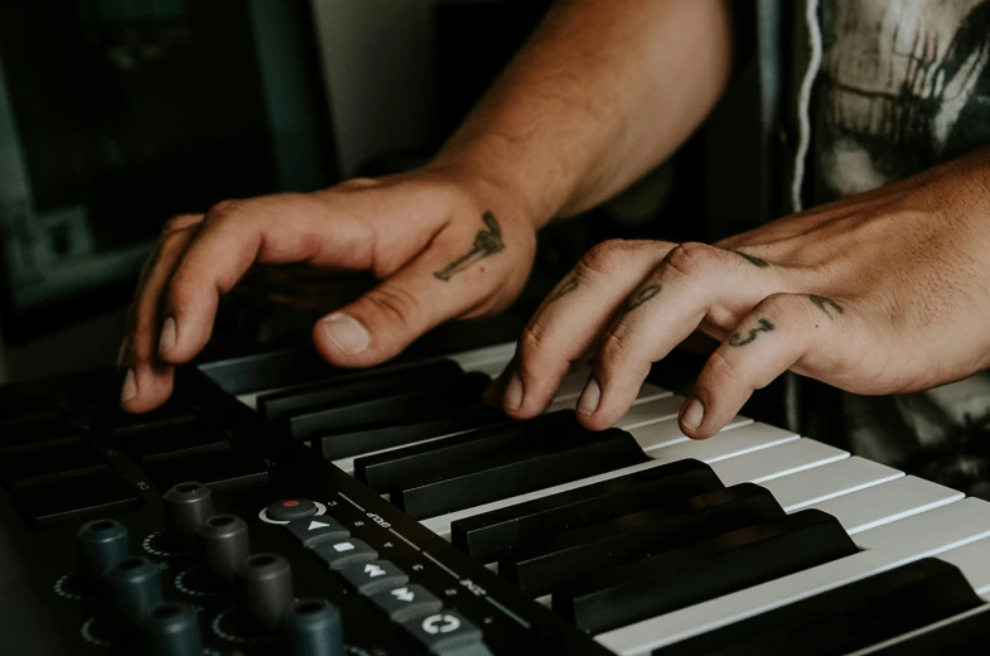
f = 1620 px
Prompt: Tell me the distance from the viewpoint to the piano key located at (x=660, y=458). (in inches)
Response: 22.0in

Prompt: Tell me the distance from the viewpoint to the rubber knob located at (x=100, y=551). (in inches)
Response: 17.8in

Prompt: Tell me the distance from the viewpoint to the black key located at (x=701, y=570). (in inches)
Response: 18.0in

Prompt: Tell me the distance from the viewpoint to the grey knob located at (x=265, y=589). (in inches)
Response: 16.7in

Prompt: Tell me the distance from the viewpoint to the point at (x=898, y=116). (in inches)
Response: 28.6in

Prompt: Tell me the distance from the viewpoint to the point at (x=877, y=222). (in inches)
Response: 23.5in

